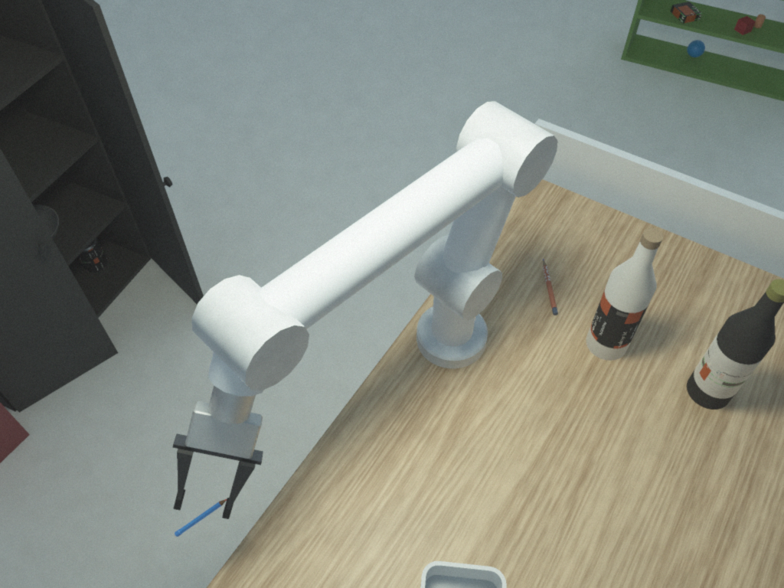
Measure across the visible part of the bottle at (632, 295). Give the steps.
Physical span ≈ 7.2 cm
Edges: (607, 284), (648, 303)
Span in pixels = √((648 - 607)² + (303 - 284)²) = 45 px
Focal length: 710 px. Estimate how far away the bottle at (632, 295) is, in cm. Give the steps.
Distance from the camera = focal length × physical span / span in pixels = 710 × 7.2 / 45 = 113.6 cm
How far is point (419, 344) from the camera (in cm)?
129.6
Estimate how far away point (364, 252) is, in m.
0.904
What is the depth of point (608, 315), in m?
1.214
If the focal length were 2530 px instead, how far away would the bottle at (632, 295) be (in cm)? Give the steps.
Distance from the camera = focal length × physical span / span in pixels = 2530 × 7.2 / 45 = 404.8 cm
